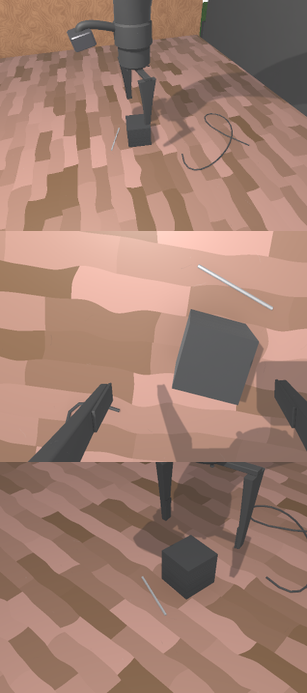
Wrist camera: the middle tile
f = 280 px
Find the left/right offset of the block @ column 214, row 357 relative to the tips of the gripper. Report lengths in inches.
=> 0.7in right
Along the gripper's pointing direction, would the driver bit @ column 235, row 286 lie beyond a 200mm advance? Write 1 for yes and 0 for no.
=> 0
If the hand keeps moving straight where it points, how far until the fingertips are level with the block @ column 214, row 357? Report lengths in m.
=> Roughly 0.045m
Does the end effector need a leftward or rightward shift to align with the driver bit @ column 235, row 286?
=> Right
